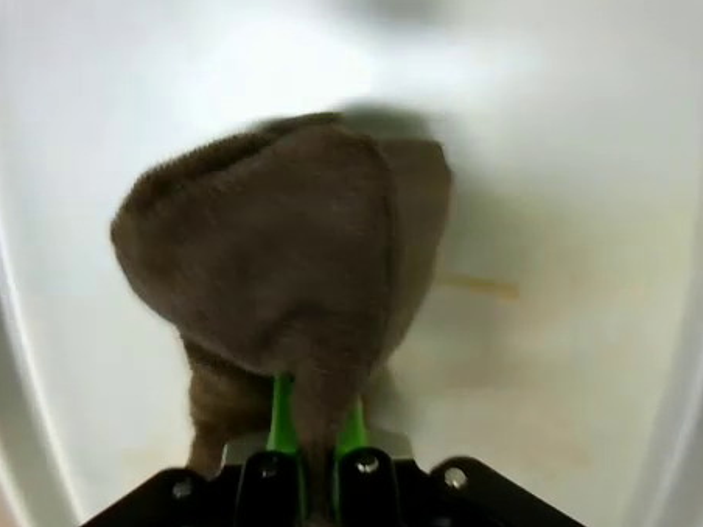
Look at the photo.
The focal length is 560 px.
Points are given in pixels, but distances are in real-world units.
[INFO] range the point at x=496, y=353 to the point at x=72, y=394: 6.4 in
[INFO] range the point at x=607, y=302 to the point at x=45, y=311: 7.9 in
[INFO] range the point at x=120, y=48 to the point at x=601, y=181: 6.1 in
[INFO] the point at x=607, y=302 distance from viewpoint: 7.0 in
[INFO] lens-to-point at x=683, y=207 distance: 6.5 in
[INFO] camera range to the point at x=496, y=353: 7.3 in
